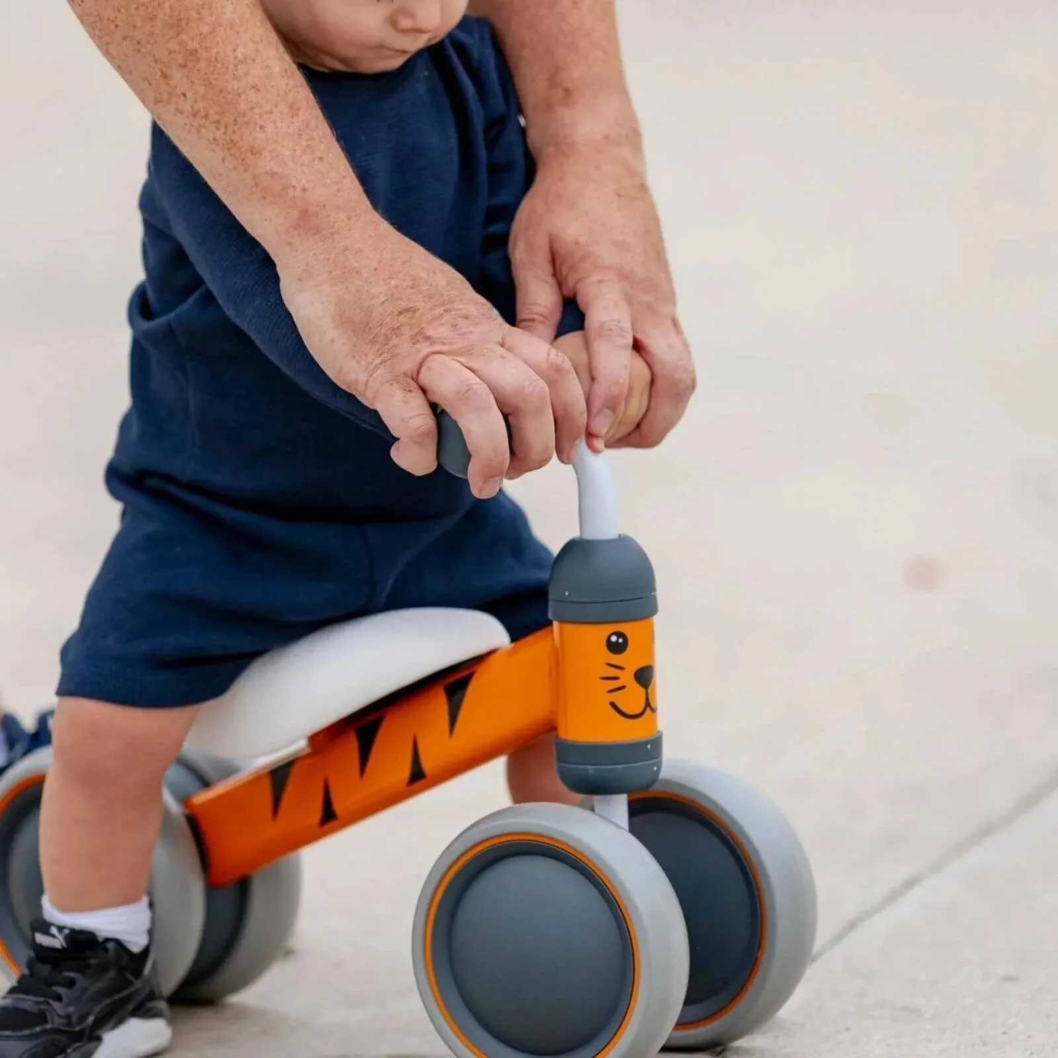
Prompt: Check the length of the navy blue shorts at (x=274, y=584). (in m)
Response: 0.26 meters

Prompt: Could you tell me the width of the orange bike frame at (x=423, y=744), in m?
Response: 0.05 meters

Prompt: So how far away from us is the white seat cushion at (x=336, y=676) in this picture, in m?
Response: 1.46 meters

